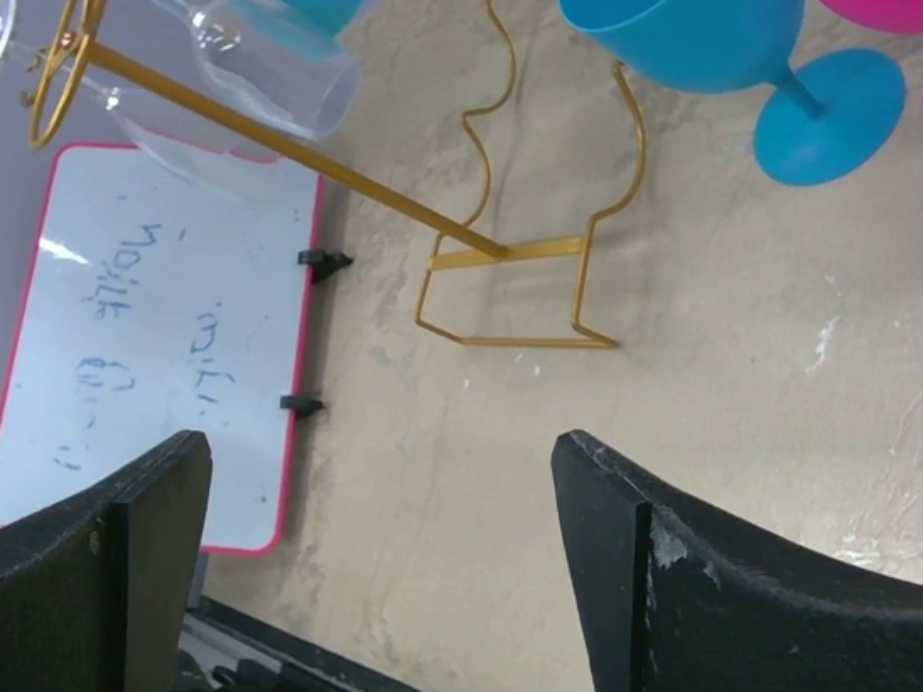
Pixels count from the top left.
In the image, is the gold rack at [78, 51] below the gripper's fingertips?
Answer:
no
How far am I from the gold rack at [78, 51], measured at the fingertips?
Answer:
around 23.7 centimetres
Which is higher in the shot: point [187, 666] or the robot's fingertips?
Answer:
the robot's fingertips
